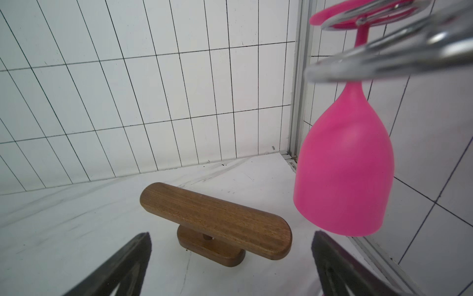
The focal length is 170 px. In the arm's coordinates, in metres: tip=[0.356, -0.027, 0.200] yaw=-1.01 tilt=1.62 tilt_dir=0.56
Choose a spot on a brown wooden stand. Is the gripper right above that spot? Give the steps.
Brown wooden stand: pixel (222, 228)
Going straight down, the gripper lands: below the picture
Gap right in the picture ≈ -0.019 m
Gap up in the picture ≈ 0.102 m
Picture right, in the arm's axes = (cos(yaw), sin(yaw)) = (cos(-1.01), sin(-1.01)) = (0.532, -0.847)
Picture up, in the arm's axes = (-sin(yaw), cos(yaw)) = (0.847, 0.532)
Move = gap right * picture right + gap up * picture up = -0.019 * (0.532, -0.847) + 0.102 * (0.847, 0.532) = (0.076, 0.070) m
Target = tip + move = (0.356, -0.027) + (0.076, 0.070) = (0.432, 0.043) m
Length of the move = sqrt(0.076^2 + 0.070^2) = 0.103 m
Lined up (within 0.02 m)? 0.103 >= 0.02, so no
